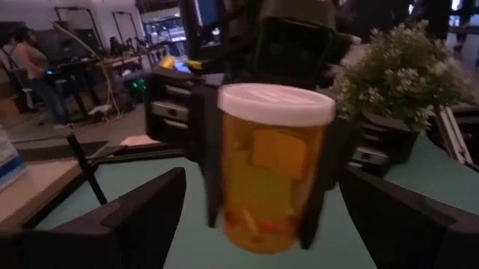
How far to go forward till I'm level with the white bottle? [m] 0.126 m
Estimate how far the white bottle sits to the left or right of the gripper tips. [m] 0.248 m left
